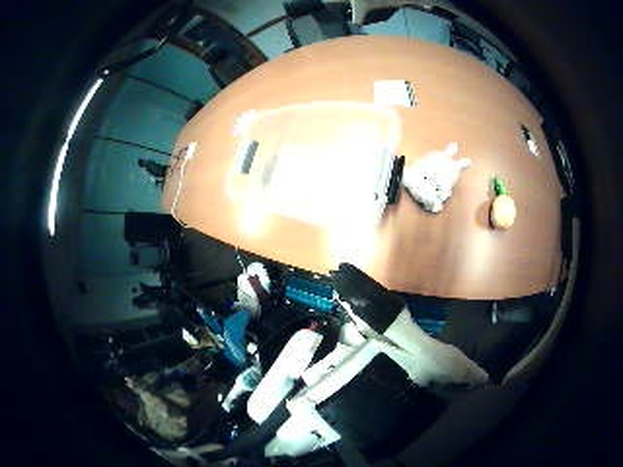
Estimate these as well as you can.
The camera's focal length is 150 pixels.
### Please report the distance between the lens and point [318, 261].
About 478 mm

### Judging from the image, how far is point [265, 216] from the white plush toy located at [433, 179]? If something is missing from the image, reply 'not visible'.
About 569 mm

